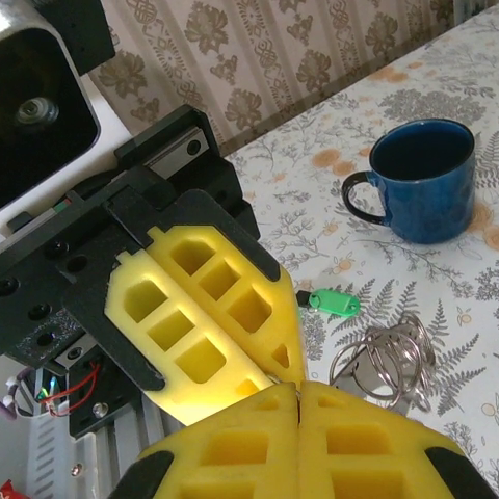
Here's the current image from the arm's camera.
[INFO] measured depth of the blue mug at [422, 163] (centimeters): 40.0
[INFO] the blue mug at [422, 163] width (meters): 0.107
